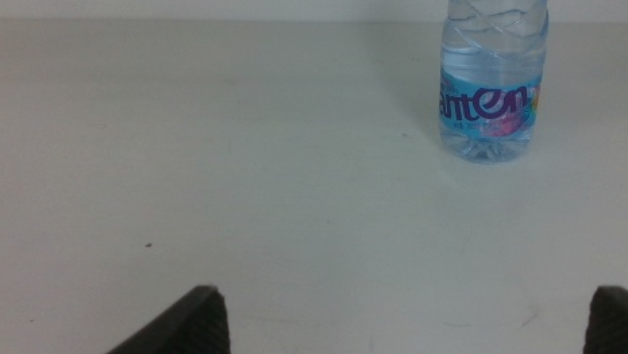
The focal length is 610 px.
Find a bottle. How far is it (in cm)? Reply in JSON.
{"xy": [494, 27], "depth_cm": 35.5}
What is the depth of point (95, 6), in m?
0.639
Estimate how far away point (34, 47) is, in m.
0.580
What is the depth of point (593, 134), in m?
0.436
